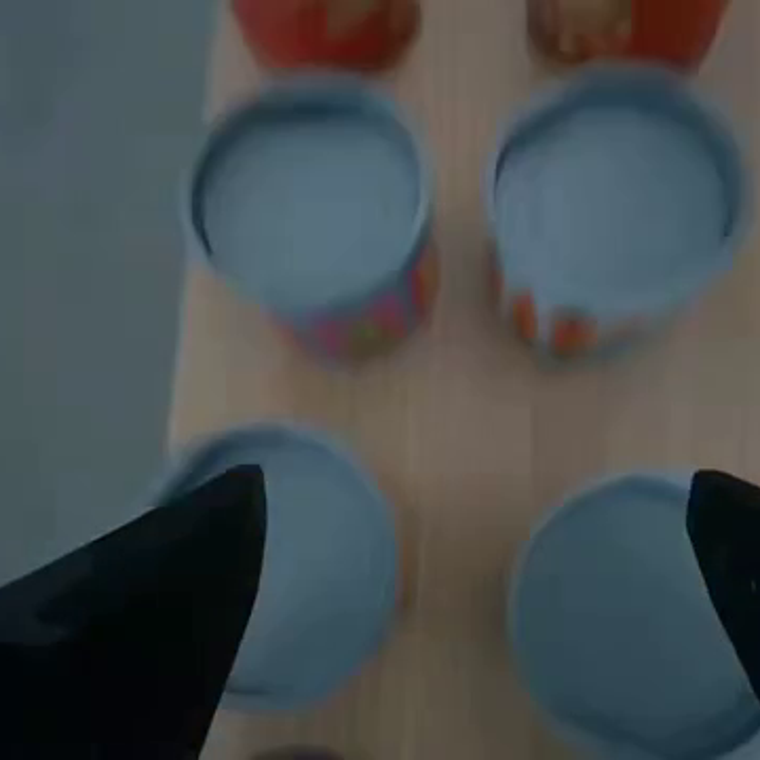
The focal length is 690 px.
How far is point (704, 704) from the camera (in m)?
0.138
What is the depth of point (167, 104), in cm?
143.0
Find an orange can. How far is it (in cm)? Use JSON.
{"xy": [305, 32], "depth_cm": 20.8}
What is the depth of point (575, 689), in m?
0.140
